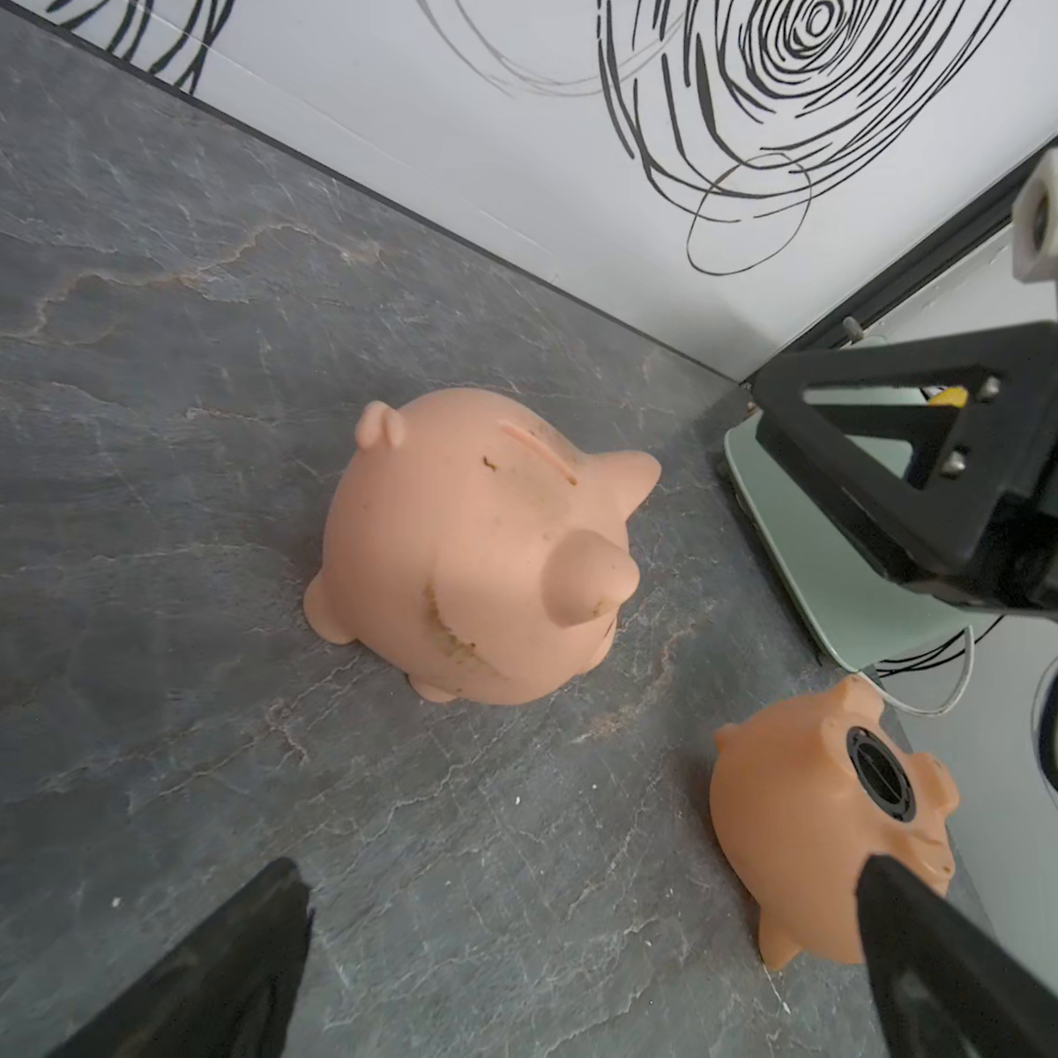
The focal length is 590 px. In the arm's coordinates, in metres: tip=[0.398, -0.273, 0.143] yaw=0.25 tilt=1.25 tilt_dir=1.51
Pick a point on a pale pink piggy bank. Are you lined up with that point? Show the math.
Pale pink piggy bank: at (476, 575)
Where the gripper would land if lowered vertically: (268, 942)
Gap right in the image ≈ 0.007 m
Gap up in the image ≈ 0.085 m
Image right, in the arm's axes = (cos(yaw), sin(yaw)) = (cos(0.25), sin(0.25)) = (0.969, 0.247)
Image up, in the arm's axes = (-sin(yaw), cos(yaw)) = (-0.247, 0.969)
Move = gap right * image right + gap up * image up = 0.007 * (0.969, 0.247) + 0.085 * (-0.247, 0.969) = (-0.014, 0.084) m
Target = tip + move = (0.398, -0.273) + (-0.014, 0.084) = (0.384, -0.189) m
Length of the move = sqrt((-0.014)^2 + 0.084^2) = 0.085 m
Lined up (within 0.02 m)? 0.085 >= 0.02, so no
